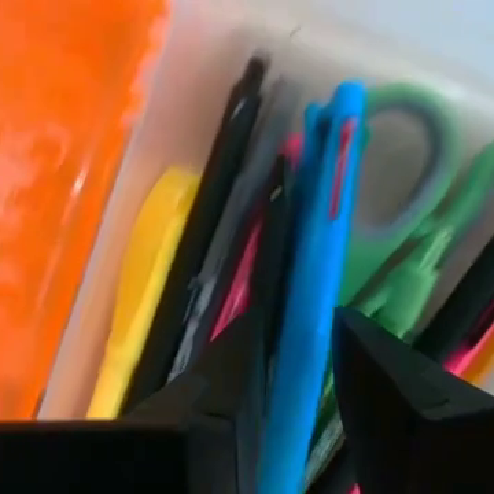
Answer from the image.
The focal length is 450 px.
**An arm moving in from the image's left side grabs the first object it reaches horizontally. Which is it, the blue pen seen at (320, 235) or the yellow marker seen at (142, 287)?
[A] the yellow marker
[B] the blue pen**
A

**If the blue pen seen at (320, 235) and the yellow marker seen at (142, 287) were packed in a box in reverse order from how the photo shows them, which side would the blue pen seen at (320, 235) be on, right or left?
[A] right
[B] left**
B

